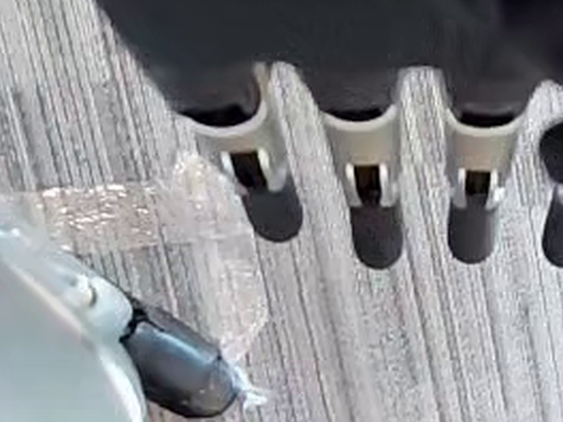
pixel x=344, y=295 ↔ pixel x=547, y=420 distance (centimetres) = 24.8
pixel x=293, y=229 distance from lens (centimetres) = 17.6
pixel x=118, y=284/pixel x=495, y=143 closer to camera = pixel x=495, y=143
